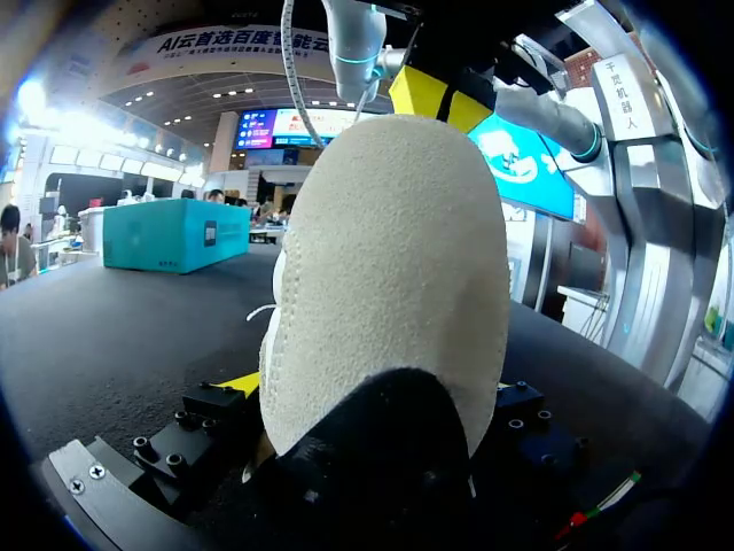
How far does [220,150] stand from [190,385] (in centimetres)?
754.1

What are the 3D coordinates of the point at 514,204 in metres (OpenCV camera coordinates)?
(1.068, -0.545, 1.437)

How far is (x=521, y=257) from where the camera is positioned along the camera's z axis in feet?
6.517

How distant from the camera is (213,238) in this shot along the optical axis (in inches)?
18.23

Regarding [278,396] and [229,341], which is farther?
[229,341]

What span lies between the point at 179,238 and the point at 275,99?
7.025m

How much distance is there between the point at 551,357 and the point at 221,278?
0.489m

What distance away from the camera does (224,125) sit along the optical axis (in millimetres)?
5090

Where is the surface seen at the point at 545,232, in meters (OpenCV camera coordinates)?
(1.469, -0.397, 1.550)

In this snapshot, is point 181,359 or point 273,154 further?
point 273,154

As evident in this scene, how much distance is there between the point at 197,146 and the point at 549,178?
7.739 metres

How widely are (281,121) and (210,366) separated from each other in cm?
755.9

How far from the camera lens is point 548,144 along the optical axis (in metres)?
1.209

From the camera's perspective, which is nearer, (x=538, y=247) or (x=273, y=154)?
(x=538, y=247)

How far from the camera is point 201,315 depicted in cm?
21.7

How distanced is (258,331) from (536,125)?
587 mm

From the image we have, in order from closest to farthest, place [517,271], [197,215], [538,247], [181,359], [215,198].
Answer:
[181,359], [197,215], [538,247], [517,271], [215,198]

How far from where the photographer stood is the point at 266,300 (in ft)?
0.974

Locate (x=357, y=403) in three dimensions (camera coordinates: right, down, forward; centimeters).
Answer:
(-0.2, 2.6, 4.7)

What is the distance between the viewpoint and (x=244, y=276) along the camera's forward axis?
40.4cm

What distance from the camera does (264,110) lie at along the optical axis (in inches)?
212.21

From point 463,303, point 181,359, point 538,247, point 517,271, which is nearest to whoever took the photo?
point 463,303

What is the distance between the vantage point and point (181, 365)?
130 millimetres
